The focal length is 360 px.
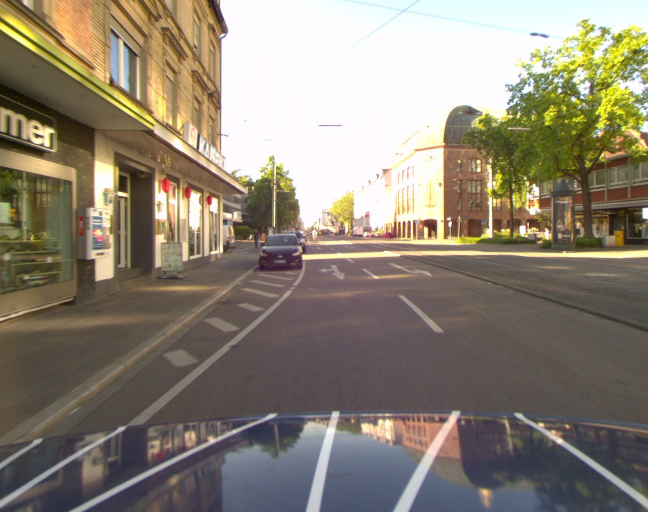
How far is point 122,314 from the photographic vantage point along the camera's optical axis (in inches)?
287

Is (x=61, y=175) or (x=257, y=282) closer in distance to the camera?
(x=61, y=175)

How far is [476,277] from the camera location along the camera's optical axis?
11.2 metres

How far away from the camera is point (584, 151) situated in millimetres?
27543

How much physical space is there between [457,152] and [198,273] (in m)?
56.7

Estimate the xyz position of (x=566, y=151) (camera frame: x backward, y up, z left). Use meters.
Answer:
(-25.04, 7.69, -17.82)

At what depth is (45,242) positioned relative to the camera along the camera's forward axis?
7097 millimetres

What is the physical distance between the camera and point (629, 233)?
105ft

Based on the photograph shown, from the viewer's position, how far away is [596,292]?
822 centimetres

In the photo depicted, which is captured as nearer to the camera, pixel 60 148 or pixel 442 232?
pixel 60 148

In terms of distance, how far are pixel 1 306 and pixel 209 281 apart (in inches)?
246

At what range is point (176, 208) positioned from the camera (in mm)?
12746

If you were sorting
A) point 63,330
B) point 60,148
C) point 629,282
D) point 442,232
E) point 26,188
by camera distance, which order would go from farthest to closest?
point 442,232
point 629,282
point 26,188
point 60,148
point 63,330

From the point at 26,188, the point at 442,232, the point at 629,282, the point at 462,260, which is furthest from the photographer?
the point at 442,232

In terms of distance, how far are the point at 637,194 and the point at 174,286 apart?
36688 millimetres

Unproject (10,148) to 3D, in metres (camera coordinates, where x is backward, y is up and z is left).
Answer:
(-5.31, 1.59, 4.59)

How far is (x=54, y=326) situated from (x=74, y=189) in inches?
106

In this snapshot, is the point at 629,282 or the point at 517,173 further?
the point at 517,173

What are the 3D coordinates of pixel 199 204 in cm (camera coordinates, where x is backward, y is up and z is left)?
(-1617, 236, 559)

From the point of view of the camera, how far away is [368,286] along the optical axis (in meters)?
10.4

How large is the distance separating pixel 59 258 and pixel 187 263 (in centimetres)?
696

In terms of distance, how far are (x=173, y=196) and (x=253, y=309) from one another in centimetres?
707

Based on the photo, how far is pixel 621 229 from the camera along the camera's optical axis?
110 feet
